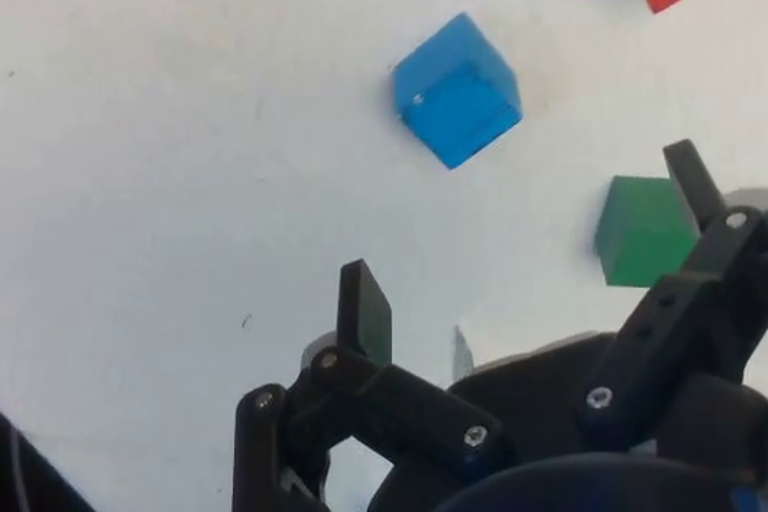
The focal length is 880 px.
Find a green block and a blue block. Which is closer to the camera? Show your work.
Green block: pixel (647, 233), depth ~ 51.7 cm
Blue block: pixel (457, 99), depth ~ 45.7 cm
Compare the depths: 45.7 < 51.7
Closer to the camera: blue block
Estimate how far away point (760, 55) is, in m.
0.497
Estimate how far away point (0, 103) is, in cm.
51.1
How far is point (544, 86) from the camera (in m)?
0.507
